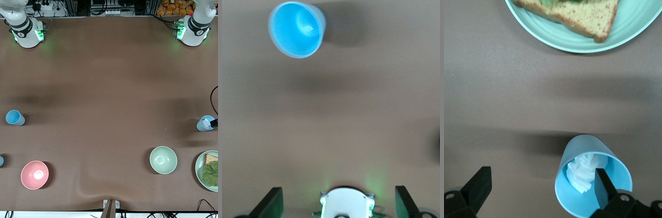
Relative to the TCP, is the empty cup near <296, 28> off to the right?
No.
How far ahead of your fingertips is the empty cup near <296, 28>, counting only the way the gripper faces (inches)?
8.0 in.
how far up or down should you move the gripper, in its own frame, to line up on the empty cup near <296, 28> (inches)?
Up: 7.9 in.
